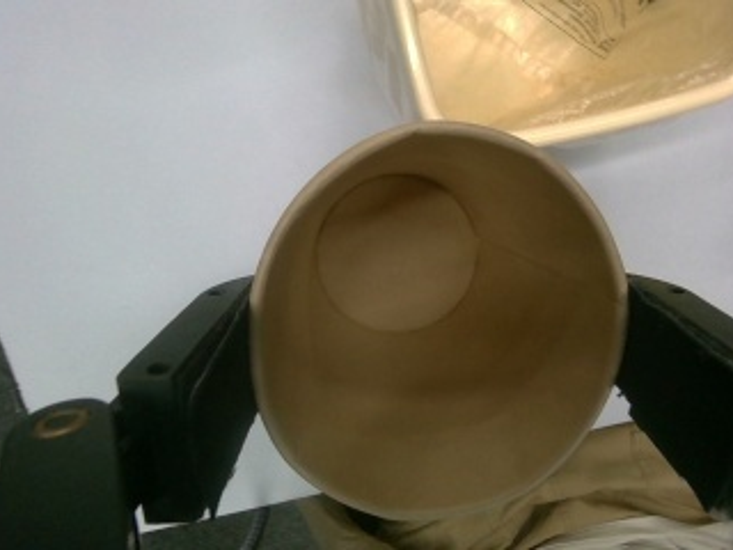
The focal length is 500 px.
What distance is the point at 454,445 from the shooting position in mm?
112

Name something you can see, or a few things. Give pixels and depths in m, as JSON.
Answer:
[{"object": "paper cup", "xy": [438, 333], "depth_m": 0.169}]

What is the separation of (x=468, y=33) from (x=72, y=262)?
31.5 centimetres

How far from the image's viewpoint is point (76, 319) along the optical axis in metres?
0.369

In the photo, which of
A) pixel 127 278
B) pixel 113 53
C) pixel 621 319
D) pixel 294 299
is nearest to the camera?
pixel 621 319

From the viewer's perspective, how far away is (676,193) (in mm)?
365

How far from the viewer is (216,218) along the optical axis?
1.167 ft

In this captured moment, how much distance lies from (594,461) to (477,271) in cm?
41.7

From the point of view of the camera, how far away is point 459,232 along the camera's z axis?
0.170 meters

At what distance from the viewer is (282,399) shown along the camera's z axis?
9.6 cm

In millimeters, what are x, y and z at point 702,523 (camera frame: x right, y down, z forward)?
(346, 256, 490)

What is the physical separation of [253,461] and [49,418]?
0.367 meters

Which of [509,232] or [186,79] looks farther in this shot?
[186,79]

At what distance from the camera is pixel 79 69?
0.328 m

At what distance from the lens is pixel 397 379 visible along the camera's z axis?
14.7 centimetres

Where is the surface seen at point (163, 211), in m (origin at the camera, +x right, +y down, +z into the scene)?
(-0.140, -0.044, 0.353)

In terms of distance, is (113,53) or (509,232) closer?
(509,232)

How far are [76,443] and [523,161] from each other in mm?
78
